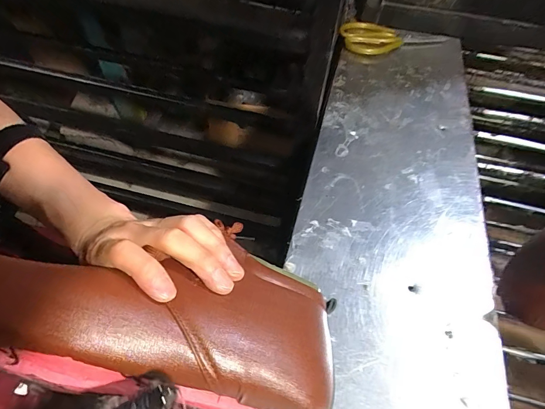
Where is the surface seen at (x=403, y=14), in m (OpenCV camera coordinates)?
(0.241, -0.350, 0.633)

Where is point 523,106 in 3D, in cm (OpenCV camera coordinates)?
(42.5, -16.7, 58.5)

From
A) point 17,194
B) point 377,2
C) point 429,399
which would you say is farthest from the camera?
point 377,2

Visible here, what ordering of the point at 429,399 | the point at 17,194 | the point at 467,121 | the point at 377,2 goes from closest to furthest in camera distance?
the point at 429,399 < the point at 17,194 < the point at 467,121 < the point at 377,2

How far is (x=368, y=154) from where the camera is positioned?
1.521ft

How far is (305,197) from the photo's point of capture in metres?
0.41

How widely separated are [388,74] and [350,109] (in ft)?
0.38

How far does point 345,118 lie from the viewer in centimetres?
50.7

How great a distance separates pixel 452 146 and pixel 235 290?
0.38 m

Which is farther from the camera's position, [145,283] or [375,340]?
[375,340]

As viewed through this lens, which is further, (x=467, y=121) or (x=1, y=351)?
(x=467, y=121)

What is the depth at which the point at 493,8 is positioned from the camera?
64.4 cm

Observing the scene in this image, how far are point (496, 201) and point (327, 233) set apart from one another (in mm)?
259

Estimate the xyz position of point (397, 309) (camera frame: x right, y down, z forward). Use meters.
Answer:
(0.122, 0.102, 0.335)

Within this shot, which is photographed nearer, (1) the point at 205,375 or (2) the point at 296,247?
(1) the point at 205,375

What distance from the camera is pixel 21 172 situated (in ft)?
1.07

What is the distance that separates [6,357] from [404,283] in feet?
1.07

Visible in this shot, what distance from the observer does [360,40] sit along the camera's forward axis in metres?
0.63

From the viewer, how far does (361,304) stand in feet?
1.11

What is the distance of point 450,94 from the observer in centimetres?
54.3

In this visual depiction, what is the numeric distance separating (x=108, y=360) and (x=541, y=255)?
1.330ft

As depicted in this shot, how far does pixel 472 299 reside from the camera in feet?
1.12

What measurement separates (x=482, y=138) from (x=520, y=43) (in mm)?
268
